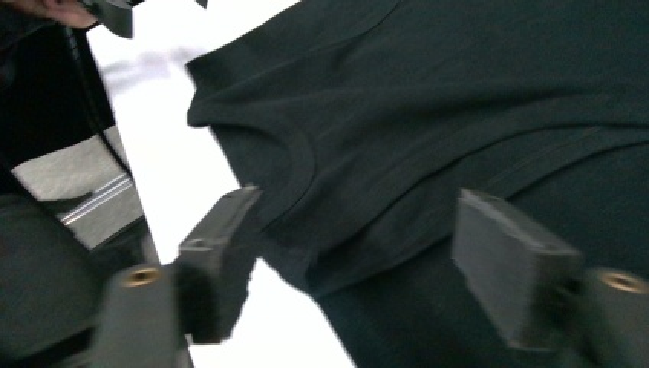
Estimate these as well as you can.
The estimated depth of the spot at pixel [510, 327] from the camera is 7.4 centimeters.
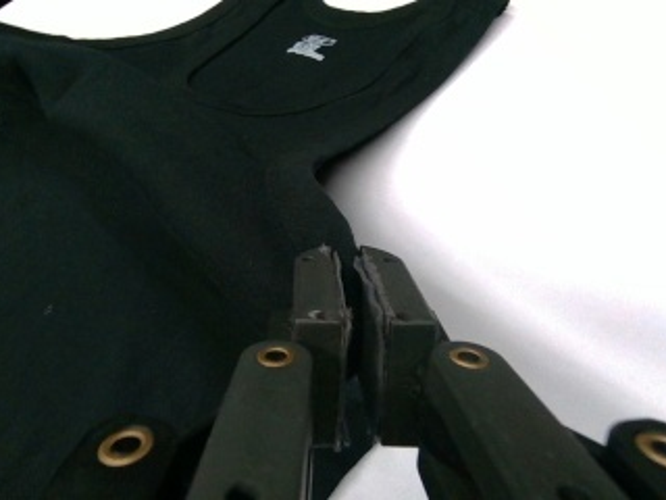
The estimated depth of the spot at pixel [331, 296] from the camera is 8.6 centimeters.
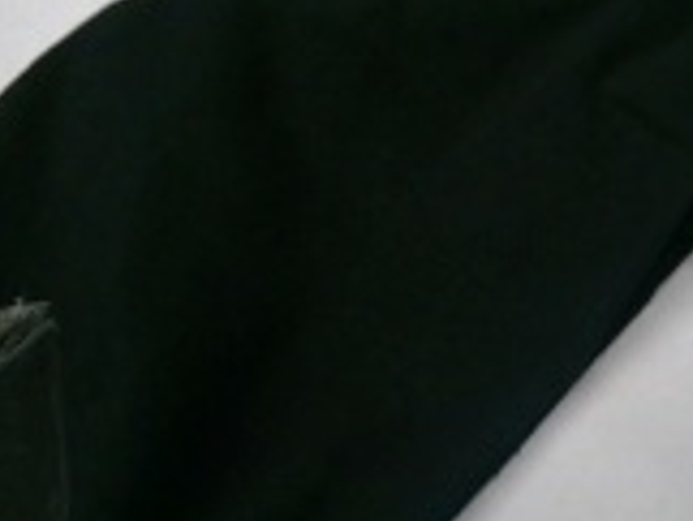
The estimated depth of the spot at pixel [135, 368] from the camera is 22.6 centimeters.
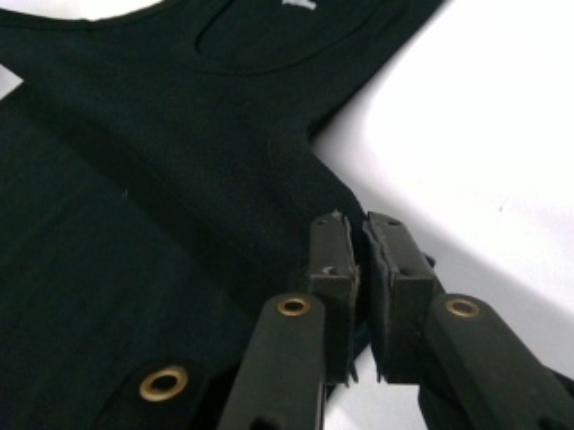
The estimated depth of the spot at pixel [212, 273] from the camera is 18.6 centimeters.
